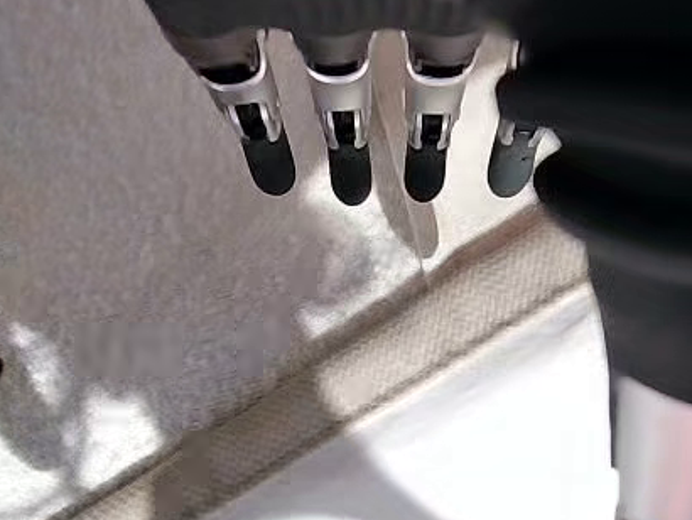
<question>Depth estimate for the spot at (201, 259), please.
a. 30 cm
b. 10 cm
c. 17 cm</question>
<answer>a</answer>
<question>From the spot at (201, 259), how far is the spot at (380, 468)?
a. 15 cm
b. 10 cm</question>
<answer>a</answer>
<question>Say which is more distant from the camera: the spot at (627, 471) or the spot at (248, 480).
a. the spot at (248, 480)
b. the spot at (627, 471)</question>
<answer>a</answer>
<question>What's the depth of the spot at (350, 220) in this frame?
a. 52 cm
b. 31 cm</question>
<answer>b</answer>
